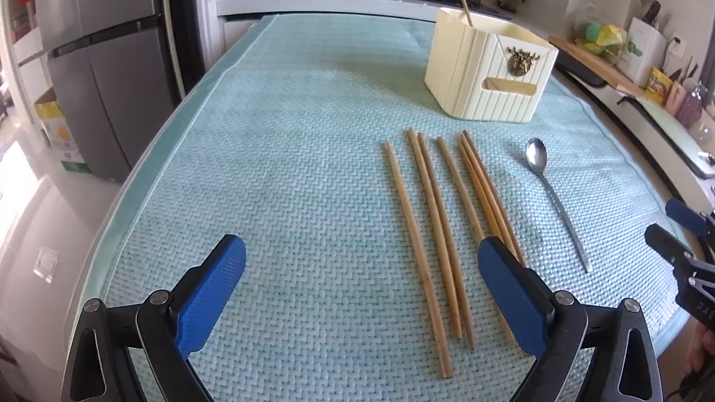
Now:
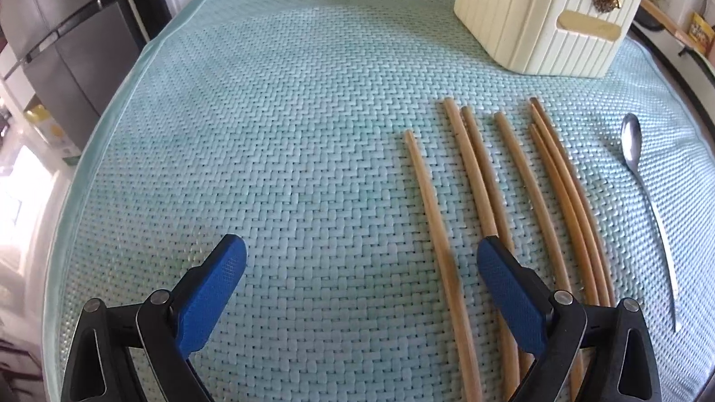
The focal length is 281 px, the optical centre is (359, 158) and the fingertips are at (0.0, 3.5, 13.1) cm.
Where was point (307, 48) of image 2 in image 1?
[329, 96]
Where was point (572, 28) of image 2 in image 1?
[494, 88]
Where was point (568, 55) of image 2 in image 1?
[494, 106]
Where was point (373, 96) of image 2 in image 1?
[368, 125]
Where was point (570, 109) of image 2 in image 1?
[491, 138]
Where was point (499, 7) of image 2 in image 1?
[447, 76]
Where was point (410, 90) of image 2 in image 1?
[390, 124]
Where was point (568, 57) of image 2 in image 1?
[494, 108]
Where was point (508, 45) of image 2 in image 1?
[451, 100]
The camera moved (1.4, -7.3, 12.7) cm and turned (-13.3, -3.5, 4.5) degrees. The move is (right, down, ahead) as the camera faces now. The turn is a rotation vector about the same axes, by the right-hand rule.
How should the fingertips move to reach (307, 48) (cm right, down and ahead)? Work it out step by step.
Match in image 1: (329, 96)
Lens distortion: small
Without the rotation = (329, 96) rotated by (13.3, 3.5, -4.5) degrees = (337, 25)
Disparity in x = 337 − 307 = 30 px
Pixels from centre = 337 − 359 = -22 px
Depth = (focal length × move right − pixels from centre × move ahead) / disparity = (281 × 1.4 − (-22) × 12.7) / 30 = (393.4 − (-279.4)) / 30 = 672.8 / 30 = 22.4 cm
Right of the camera ≈ -4.5 cm
Down from the camera ≈ -9.4 cm
Offset = (right, down, depth) − fingertips = (-4.5, -9.4, 22.4) − (0.0, 3.5, 13.1) = (-4.5, -12.9, 9.3) cm
If I closed now, would that point be between the fingertips? no
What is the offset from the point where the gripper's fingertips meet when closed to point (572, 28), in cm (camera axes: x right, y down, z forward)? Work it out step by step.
Match in image 1: (494, 88)
Lens distortion: too large to triangulate
Depth ≈ 15.5 cm
Right of the camera ≈ 16.7 cm
Down from the camera ≈ -10.2 cm
Offset = (right, down, depth) − fingertips = (16.7, -10.2, 15.5) − (0.0, 3.5, 13.1) = (16.7, -13.7, 2.4) cm
If I closed now, would that point be between the fingertips? no
